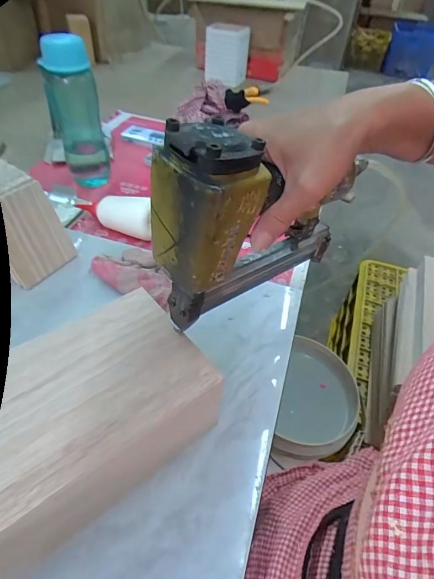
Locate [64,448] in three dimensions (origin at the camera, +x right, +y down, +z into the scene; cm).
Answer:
(-10.4, 10.8, 24.5)

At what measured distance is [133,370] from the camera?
293 mm

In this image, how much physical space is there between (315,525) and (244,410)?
11.3cm

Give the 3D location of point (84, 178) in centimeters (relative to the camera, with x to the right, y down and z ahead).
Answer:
(-25.9, -21.8, 70.7)

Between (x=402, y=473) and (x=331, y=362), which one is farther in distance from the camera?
(x=331, y=362)

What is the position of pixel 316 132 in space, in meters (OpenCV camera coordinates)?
(0.068, -0.108, 0.247)

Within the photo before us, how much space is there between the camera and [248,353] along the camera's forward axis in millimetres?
421

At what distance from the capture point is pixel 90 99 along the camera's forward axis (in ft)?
2.029

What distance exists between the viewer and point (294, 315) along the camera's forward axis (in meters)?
0.463

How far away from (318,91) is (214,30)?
1.351 feet

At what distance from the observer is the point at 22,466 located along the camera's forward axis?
236 mm

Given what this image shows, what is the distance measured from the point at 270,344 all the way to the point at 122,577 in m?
0.260

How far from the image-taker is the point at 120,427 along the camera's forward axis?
0.849 ft

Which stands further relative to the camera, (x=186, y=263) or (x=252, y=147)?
(x=186, y=263)

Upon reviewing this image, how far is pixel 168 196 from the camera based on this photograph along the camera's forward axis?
0.220 metres

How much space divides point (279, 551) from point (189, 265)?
254 mm

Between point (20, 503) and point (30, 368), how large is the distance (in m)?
0.098

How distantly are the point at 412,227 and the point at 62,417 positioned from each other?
2.003 meters

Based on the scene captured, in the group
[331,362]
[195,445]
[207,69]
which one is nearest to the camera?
[195,445]

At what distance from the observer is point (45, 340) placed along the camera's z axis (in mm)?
307

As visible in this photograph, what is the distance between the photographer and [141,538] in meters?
0.289

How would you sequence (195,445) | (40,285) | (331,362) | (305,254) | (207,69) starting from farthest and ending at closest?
1. (207,69)
2. (331,362)
3. (40,285)
4. (305,254)
5. (195,445)

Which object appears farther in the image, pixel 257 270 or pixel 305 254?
pixel 305 254
